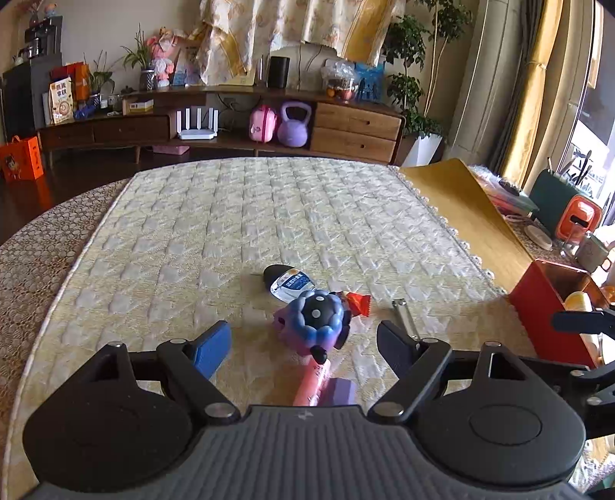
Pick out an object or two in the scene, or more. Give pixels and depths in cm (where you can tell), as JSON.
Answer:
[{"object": "purple block", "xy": [341, 390], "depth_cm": 18.6}, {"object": "purple-blue round toy", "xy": [316, 322], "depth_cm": 19.7}, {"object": "red packet", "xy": [357, 303], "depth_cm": 24.5}, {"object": "metal clip", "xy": [404, 318], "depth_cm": 26.2}, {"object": "orange-green box", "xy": [565, 212]}, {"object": "pink tube", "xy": [313, 381], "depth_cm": 18.9}]

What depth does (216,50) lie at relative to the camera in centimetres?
131.7

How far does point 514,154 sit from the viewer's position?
1.240 metres

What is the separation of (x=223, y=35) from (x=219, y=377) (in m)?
1.764

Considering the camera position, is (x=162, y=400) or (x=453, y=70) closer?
(x=162, y=400)

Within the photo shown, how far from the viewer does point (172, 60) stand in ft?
4.552

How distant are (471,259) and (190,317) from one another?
36.8cm

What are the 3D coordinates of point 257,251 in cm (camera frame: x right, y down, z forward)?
(-5.2, -0.5, 31.5)

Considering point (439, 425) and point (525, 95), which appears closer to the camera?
point (439, 425)

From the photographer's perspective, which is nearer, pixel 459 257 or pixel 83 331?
pixel 83 331

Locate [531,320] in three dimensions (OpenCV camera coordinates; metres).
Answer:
(0.274, 0.078, 0.261)

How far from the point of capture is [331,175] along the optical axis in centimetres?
51.1

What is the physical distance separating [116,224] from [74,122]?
1777 millimetres

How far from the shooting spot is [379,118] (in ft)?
4.768

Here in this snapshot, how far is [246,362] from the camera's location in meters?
0.209

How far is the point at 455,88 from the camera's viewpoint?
142.4 centimetres

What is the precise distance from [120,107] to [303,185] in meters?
1.650

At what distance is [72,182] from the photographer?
1.303m
